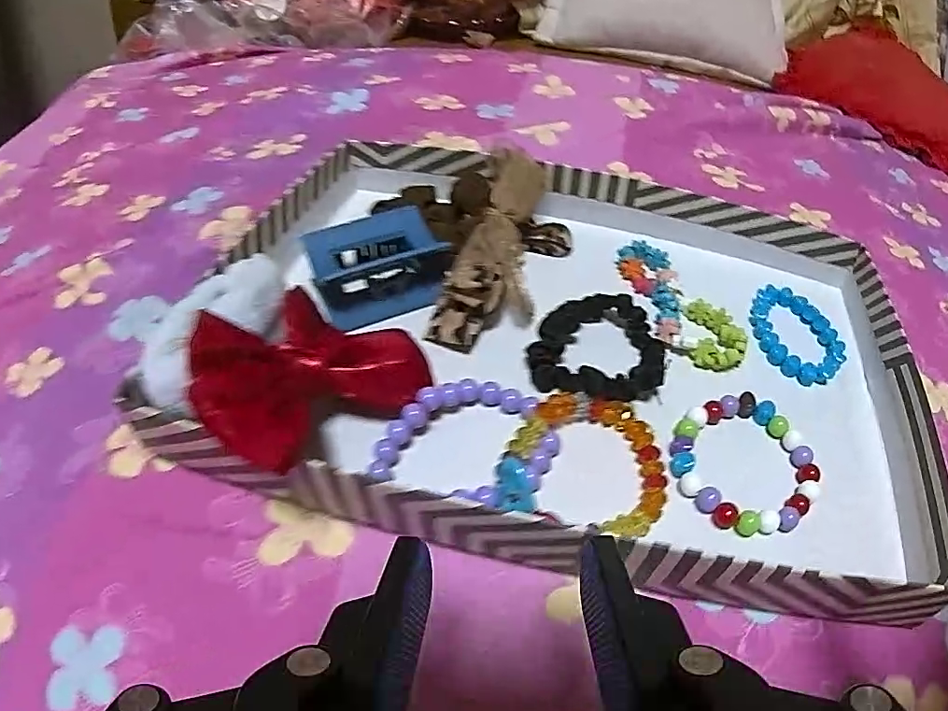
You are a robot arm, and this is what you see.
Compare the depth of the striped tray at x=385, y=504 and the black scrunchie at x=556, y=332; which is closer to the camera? It looks like the striped tray is nearer.
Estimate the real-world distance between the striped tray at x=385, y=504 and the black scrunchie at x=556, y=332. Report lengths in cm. 12 cm
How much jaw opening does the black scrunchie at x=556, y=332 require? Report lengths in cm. I'd say 6 cm.
